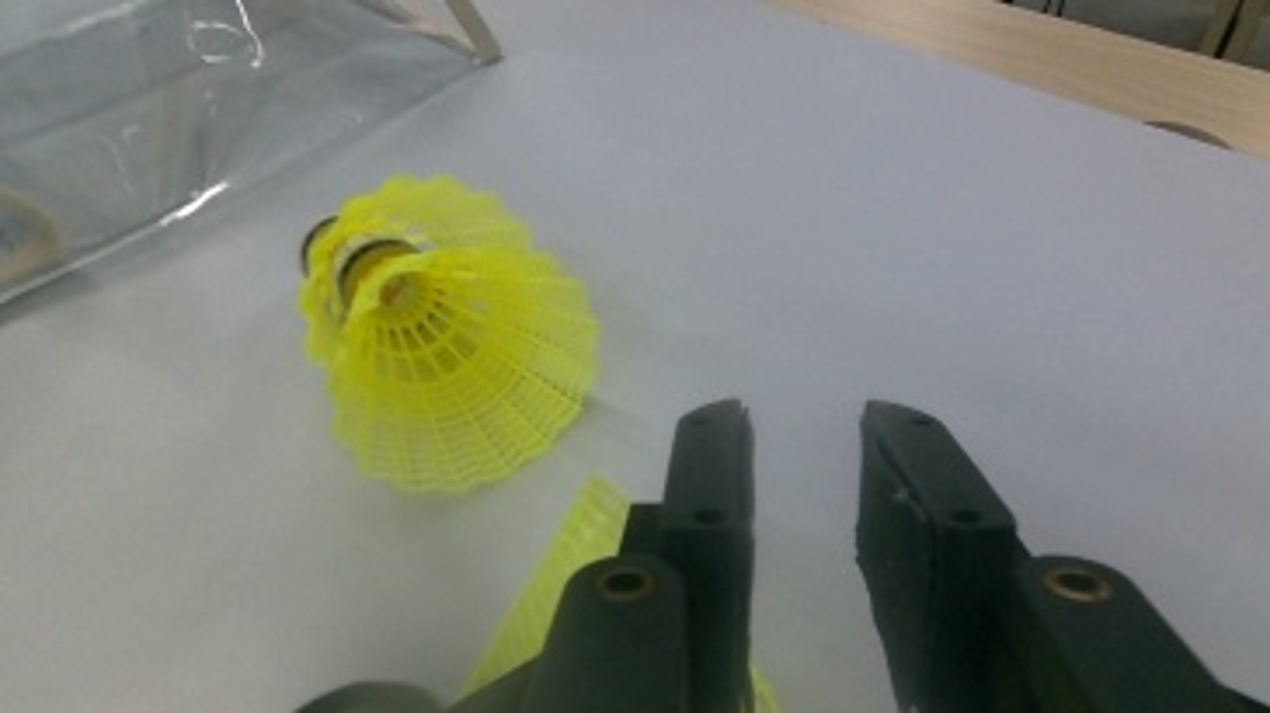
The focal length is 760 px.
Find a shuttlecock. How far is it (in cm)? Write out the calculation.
Position in the image: (454, 335)
Endpoints: (448, 232), (455, 492)
Size in the image = sqrt((455 - 448)**2 + (492 - 232)**2) = 260 px
Real size ~ 7.1 cm
Depth = focal length * real size / size in the image = 760 * 7.1 / 260 = 20.8 cm
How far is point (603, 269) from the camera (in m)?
0.247
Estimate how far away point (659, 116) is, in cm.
29.8
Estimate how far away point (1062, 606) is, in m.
0.069
